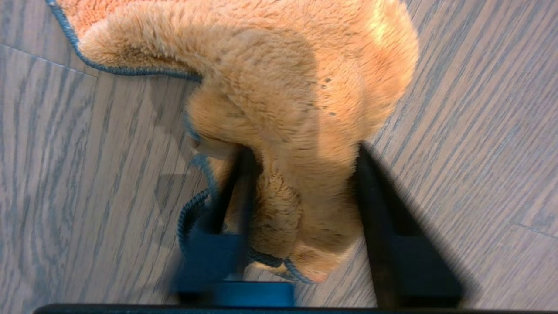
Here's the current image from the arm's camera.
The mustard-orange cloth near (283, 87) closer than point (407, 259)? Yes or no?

no

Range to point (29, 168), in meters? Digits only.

0.139

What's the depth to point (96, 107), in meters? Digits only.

0.131

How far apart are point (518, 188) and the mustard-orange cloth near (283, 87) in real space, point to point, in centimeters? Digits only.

16.7

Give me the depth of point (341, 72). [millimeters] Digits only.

102

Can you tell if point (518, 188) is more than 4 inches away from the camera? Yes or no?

yes

